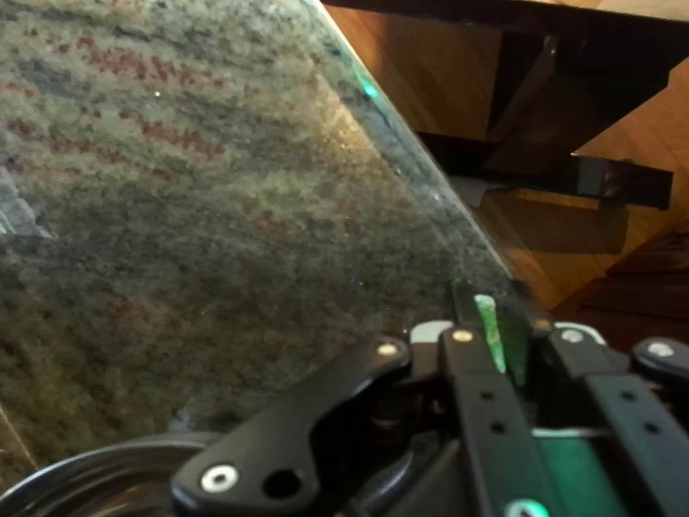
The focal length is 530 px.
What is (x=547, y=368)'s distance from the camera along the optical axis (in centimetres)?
12.3

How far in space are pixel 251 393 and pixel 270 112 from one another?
97mm

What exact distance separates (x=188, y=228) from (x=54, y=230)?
0.047 m

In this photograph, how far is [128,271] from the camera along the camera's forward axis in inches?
7.46

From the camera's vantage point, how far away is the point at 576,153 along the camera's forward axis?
3.372ft

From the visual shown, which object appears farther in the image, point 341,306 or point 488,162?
point 488,162

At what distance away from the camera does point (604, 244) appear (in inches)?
40.81

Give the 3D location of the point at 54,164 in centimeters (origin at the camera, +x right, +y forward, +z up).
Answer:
(-10.0, 19.4, 3.3)

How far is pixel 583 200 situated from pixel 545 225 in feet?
0.303

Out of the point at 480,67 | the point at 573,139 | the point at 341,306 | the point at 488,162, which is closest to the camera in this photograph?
the point at 341,306

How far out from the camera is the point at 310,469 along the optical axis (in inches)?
3.45

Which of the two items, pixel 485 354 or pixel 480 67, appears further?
pixel 480 67

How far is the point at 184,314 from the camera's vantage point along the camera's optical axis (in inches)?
7.36

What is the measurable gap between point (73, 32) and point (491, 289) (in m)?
0.172

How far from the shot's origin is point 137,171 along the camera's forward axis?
19.1 centimetres

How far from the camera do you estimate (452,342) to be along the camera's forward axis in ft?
0.405

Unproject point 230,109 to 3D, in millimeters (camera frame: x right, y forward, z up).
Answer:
(-39, 188, 52)

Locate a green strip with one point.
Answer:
[490, 327]
